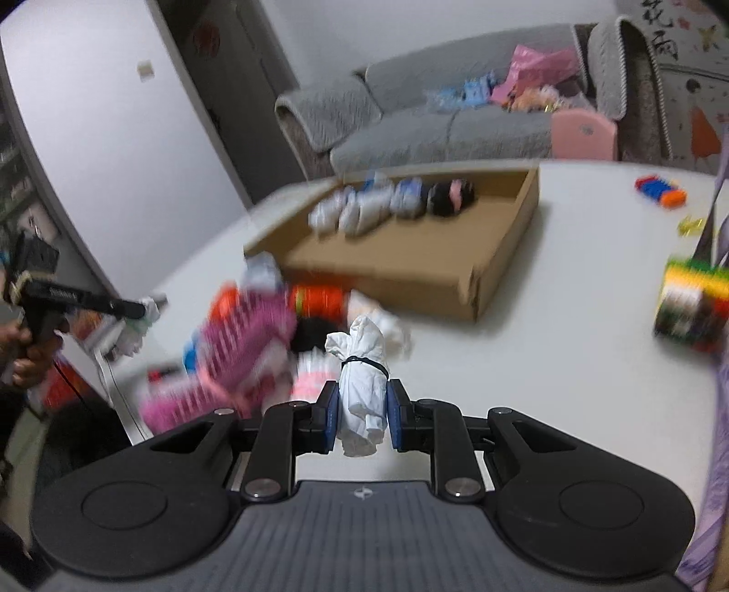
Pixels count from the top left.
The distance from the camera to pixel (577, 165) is 0.403 m.
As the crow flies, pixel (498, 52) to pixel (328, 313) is 1.583 m.
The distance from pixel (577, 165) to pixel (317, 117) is 1.301 m.
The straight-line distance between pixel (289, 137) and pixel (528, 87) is 1.112 m.
